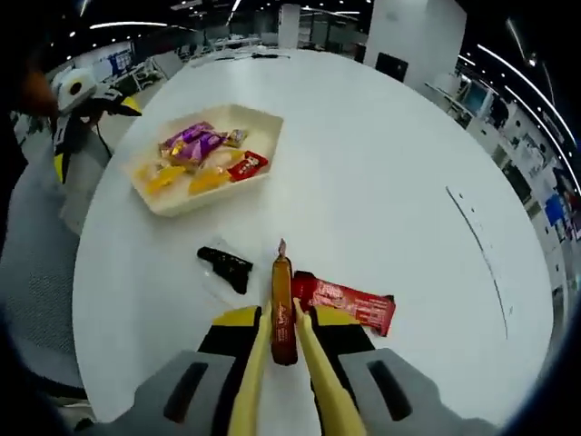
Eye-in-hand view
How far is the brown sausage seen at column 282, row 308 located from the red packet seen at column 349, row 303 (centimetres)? Approximately 5.5 centimetres
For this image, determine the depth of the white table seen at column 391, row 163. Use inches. Approximately 9.9 inches
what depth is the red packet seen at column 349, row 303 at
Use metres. Approximately 0.132 metres
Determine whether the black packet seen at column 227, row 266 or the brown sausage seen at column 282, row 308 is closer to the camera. The brown sausage
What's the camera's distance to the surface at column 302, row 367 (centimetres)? Approximately 11.5 centimetres
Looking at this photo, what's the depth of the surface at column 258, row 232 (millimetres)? Approximately 177 millimetres
